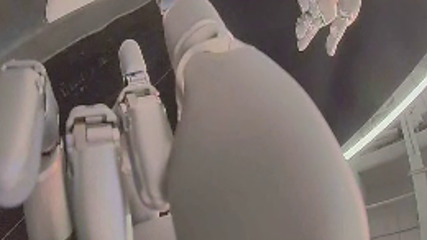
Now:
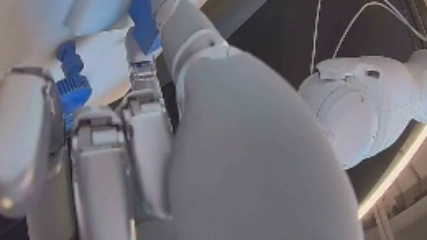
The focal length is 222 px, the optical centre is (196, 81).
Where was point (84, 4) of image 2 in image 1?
out of view
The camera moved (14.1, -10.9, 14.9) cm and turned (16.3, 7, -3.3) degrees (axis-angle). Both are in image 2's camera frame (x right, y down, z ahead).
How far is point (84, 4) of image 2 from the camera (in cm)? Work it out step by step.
In image 1: out of view, so can't triangulate
Depth ≈ 10.1 cm
